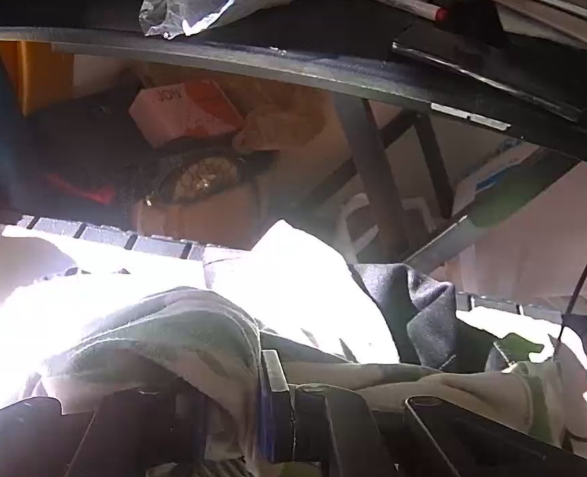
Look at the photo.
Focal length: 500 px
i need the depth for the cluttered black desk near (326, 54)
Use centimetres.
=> about 37.9 centimetres
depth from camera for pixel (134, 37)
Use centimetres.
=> about 39.7 centimetres
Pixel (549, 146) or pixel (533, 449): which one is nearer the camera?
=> pixel (533, 449)
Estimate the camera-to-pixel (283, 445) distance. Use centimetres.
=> about 8.9 centimetres
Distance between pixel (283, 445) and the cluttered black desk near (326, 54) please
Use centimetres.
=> about 34.3 centimetres
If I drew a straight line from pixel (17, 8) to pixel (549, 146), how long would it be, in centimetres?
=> about 52.4 centimetres
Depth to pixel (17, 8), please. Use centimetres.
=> about 44.5 centimetres
